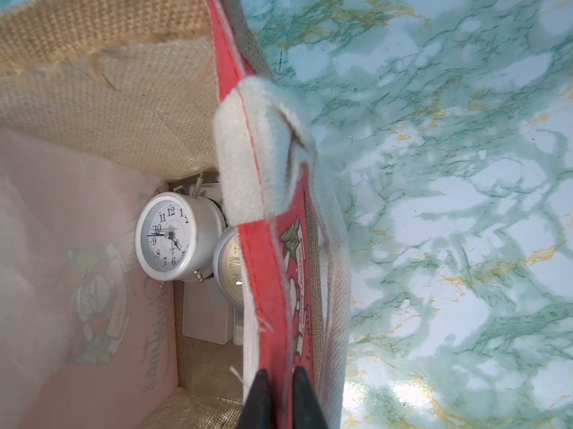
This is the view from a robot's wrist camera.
Q1. What's the distance to the canvas bag from the camera position?
(A) 0.121 m (B) 0.224 m (C) 0.036 m (D) 0.066 m
A1. A

Q2. Planning a pinch grasp: is the white clock seen at (181,222) narrower than the 0.032 m finger gap?
(A) Yes (B) No
A2. B

